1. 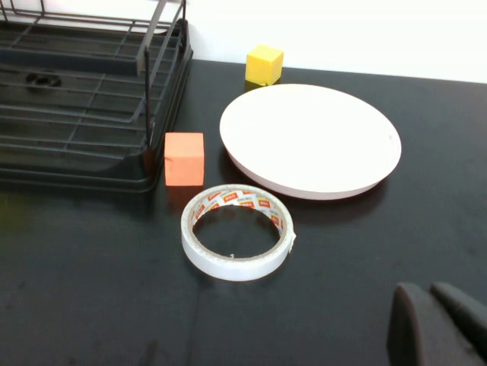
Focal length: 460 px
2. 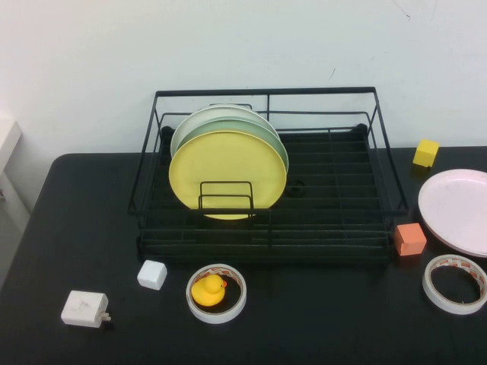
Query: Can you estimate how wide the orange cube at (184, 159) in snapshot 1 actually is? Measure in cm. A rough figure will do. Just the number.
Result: 4
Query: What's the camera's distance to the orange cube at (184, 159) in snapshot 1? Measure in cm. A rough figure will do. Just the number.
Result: 42
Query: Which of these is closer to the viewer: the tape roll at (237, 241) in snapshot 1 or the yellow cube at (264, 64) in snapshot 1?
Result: tape roll
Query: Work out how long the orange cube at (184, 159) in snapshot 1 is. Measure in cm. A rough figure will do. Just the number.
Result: 5
